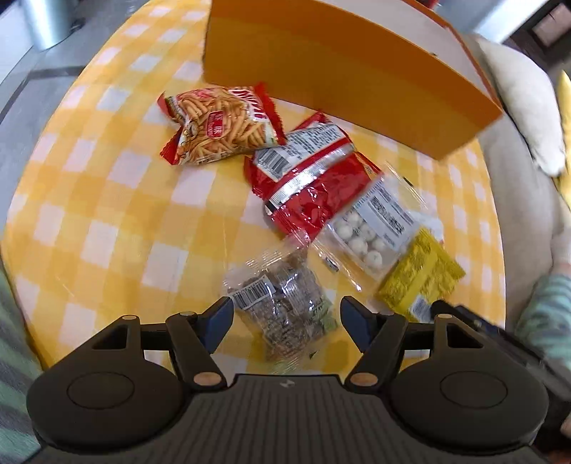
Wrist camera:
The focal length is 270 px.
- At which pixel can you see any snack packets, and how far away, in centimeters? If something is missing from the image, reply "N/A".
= (249, 296), 17.4 cm
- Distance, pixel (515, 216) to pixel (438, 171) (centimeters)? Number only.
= 30.4
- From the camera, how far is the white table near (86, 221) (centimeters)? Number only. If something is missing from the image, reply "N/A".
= N/A
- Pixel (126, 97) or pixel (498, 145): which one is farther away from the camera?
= pixel (498, 145)
